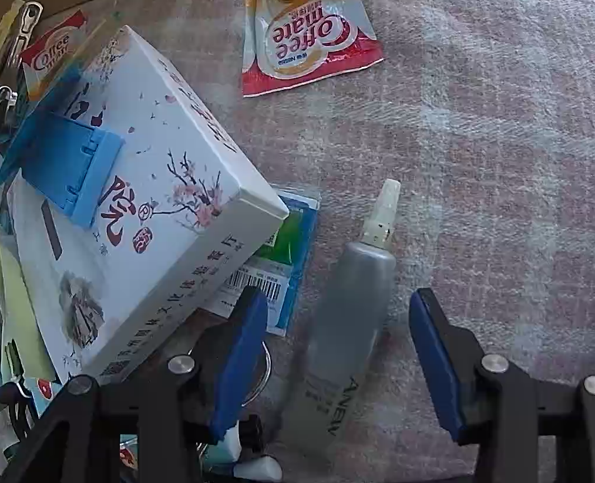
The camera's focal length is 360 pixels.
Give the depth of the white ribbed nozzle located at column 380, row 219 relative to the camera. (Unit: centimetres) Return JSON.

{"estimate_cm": 13.0}

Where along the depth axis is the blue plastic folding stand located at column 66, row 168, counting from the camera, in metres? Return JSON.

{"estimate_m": 0.124}

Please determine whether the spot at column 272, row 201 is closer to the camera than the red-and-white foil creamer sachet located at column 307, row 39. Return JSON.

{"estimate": true}

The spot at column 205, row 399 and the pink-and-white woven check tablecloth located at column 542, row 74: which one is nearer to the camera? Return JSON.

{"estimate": "spot at column 205, row 399"}

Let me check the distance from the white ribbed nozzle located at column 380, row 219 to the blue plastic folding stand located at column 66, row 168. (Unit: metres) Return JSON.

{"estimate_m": 0.127}

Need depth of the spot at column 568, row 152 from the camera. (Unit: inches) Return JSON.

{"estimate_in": 4.4}

